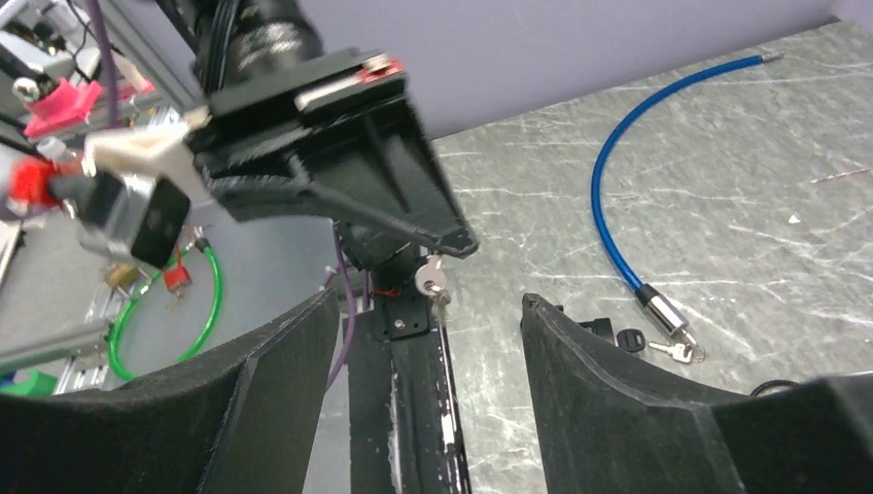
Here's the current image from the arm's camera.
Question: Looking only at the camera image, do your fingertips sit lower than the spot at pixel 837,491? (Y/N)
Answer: N.

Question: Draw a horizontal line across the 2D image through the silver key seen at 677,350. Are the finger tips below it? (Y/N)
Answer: N.

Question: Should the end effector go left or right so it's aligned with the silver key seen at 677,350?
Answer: Right.

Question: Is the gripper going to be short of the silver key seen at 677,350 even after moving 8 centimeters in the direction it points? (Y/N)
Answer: Y.

